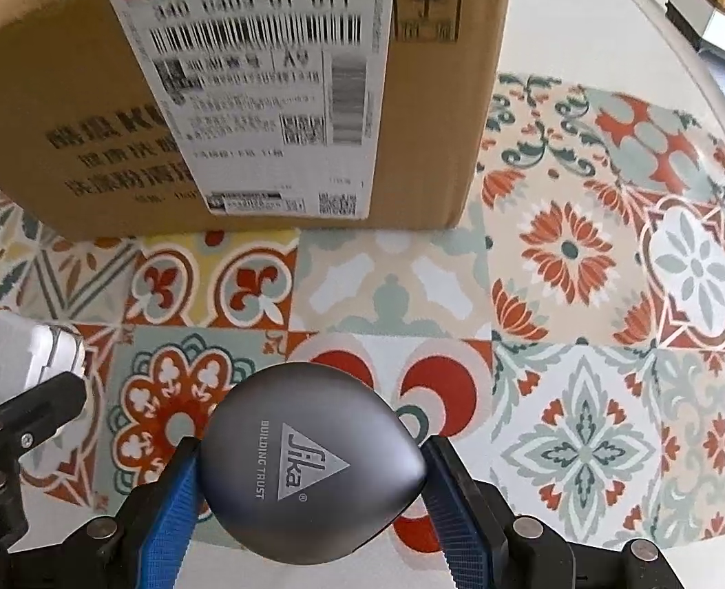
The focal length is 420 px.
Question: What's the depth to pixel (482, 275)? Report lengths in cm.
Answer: Depth: 19.5cm.

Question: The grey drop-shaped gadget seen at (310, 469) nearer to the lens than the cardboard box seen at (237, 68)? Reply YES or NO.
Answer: YES

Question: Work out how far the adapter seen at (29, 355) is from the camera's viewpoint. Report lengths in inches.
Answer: 4.5in from the camera.

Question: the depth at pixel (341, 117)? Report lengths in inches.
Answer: Its depth is about 5.2in.

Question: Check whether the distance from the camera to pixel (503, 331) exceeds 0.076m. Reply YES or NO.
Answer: YES

